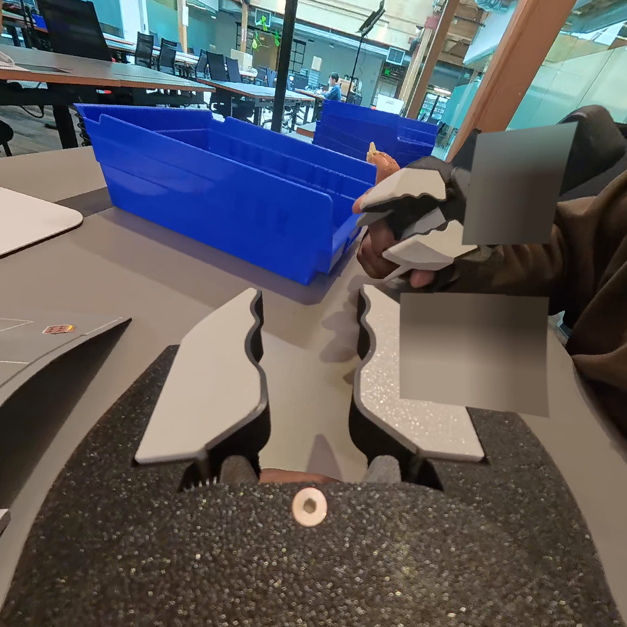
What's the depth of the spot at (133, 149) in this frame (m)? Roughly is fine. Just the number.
0.29

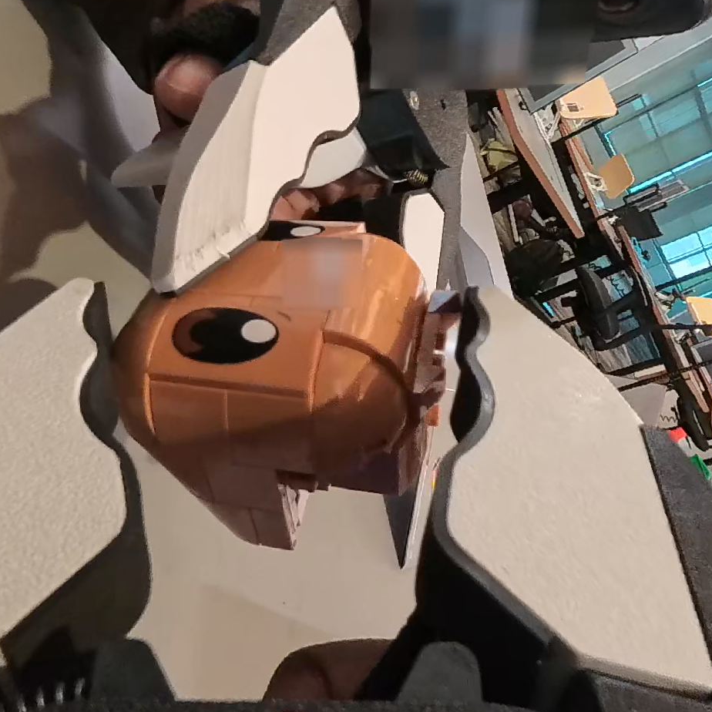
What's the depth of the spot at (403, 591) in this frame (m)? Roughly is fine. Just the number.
0.33

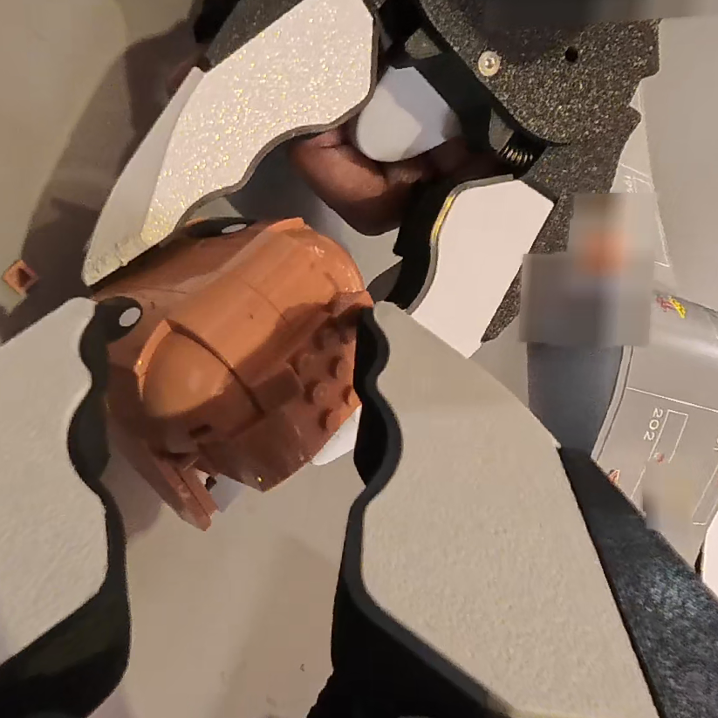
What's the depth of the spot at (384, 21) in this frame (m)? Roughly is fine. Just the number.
0.18

